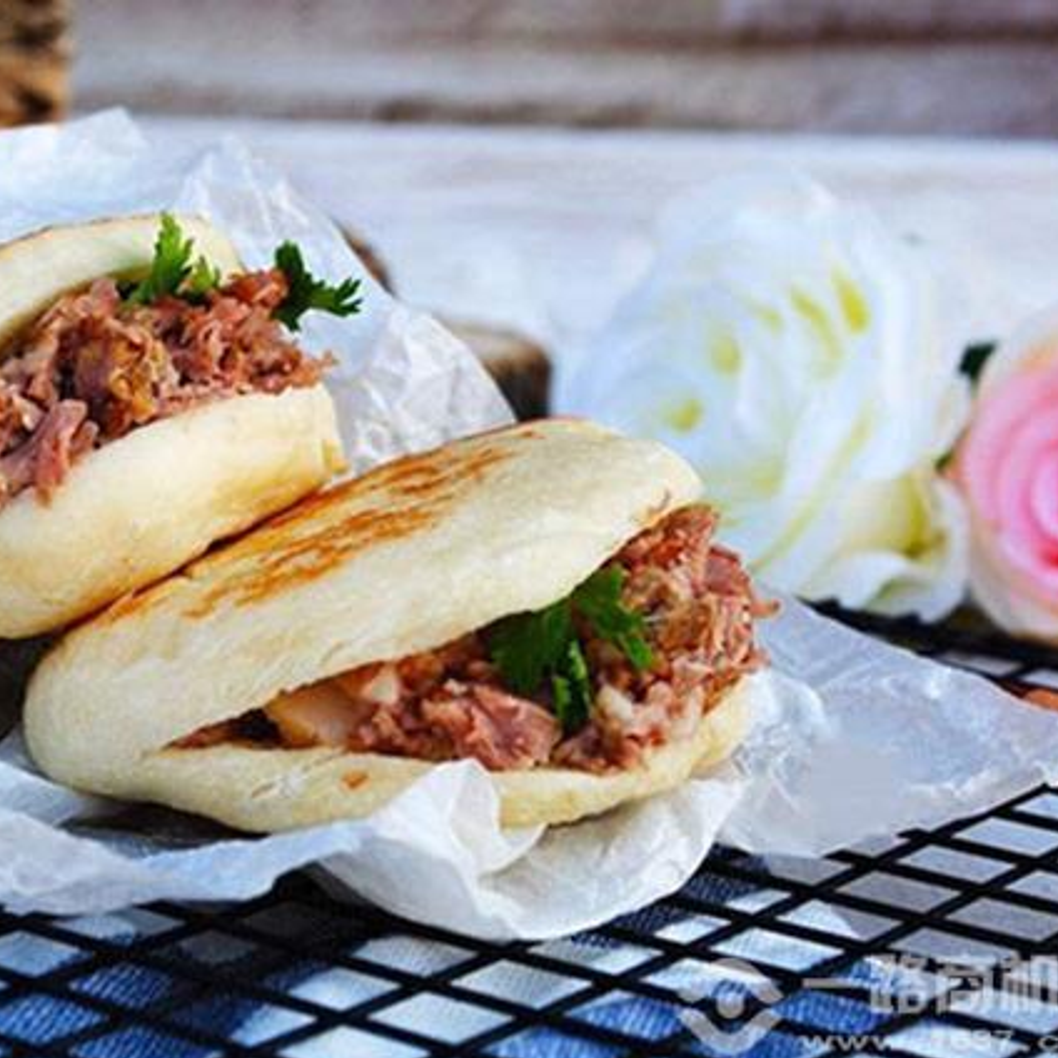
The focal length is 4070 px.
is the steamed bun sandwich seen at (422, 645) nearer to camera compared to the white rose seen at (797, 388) Yes
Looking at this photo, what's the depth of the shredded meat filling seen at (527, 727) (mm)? Close to 596 millimetres.
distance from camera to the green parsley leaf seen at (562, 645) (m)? 0.602 metres, roughly.
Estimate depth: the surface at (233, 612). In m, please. It's 0.604 metres away.
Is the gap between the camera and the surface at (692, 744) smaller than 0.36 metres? No
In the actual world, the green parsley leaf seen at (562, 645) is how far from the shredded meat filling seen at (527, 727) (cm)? Roughly 1.4 centimetres in a straight line.
